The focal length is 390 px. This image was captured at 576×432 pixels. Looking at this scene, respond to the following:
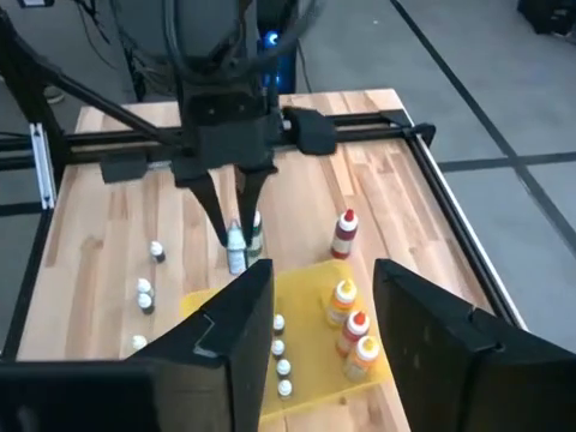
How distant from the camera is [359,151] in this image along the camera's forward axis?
0.851m

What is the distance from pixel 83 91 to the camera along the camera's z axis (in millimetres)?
672

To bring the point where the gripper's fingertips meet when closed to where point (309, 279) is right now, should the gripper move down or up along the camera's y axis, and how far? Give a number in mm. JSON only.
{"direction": "down", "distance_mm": 87}

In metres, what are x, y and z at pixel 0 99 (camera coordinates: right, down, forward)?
(-1.635, -0.666, 2.221)

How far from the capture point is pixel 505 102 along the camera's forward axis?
8.095 ft

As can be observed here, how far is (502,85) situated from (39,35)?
282.6 centimetres

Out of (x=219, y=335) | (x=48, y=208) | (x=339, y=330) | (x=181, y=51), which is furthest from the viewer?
(x=48, y=208)

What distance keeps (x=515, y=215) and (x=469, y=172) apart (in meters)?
0.323

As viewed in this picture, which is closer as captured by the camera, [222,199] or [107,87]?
[222,199]

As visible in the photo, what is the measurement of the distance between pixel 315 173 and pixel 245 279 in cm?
72.6

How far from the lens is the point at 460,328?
6.9 centimetres

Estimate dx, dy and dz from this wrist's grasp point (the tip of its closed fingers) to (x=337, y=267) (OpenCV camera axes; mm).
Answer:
(72, 68, 552)

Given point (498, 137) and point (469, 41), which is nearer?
point (498, 137)

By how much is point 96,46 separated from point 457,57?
2374mm

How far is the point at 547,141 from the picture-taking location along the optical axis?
2.254 m

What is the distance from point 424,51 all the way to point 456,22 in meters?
0.606

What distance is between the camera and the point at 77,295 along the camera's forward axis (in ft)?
2.020

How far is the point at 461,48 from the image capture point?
2.877 meters

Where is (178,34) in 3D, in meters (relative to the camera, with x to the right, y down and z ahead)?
(-0.060, -0.100, 0.215)

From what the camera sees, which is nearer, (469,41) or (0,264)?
(0,264)

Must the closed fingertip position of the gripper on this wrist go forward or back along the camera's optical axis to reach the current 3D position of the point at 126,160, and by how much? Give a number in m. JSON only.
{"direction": "forward", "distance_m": 0.182}

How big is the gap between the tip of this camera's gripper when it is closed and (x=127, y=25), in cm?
18.5

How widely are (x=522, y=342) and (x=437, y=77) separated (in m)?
2.894

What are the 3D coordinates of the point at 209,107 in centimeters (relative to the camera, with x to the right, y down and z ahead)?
(-5.3, -7.4, 26.6)

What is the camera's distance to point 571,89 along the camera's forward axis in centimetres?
259.8

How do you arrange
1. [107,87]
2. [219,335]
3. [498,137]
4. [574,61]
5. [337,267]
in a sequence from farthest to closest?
1. [574,61]
2. [498,137]
3. [107,87]
4. [337,267]
5. [219,335]

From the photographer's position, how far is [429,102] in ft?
7.976
